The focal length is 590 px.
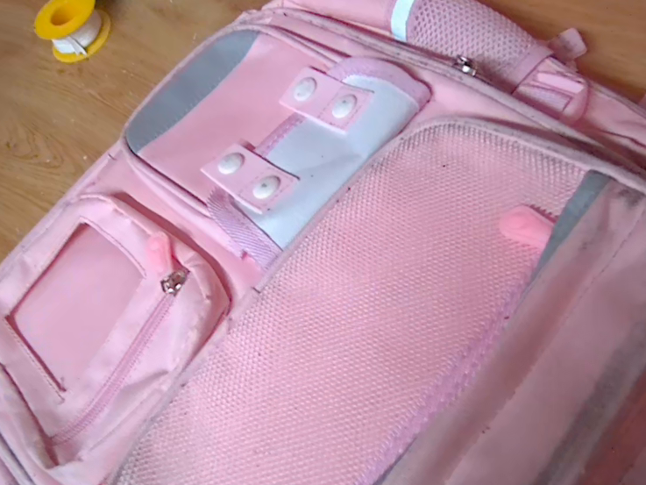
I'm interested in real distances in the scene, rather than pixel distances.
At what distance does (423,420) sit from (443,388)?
0.014 metres

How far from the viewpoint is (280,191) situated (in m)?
0.289

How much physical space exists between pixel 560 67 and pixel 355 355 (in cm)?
19.4

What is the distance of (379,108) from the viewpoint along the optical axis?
0.985 ft

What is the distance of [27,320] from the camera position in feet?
1.101

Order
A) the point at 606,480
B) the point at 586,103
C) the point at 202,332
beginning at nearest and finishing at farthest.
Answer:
1. the point at 606,480
2. the point at 202,332
3. the point at 586,103

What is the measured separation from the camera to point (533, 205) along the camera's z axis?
0.235m

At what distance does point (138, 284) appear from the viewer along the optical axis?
1.020ft

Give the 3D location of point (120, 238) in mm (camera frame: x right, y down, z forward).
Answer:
(-116, -2, 334)

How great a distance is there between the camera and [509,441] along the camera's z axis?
18.5 cm

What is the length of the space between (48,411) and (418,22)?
0.937 ft

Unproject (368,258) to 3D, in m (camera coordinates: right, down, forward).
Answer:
(0.018, 0.006, 0.247)

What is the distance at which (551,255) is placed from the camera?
21.2cm

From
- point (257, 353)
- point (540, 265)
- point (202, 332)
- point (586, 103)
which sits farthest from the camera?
point (586, 103)

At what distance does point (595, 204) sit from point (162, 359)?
0.194 metres

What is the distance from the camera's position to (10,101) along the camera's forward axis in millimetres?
506

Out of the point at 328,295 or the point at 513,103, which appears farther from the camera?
the point at 513,103

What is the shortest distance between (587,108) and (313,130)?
0.138 metres

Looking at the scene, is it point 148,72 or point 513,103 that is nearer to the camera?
point 513,103

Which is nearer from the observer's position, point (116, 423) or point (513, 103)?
point (116, 423)

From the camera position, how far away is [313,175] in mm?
290

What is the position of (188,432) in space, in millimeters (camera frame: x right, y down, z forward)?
(-54, 71, 233)

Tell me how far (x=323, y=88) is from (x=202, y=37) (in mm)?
198
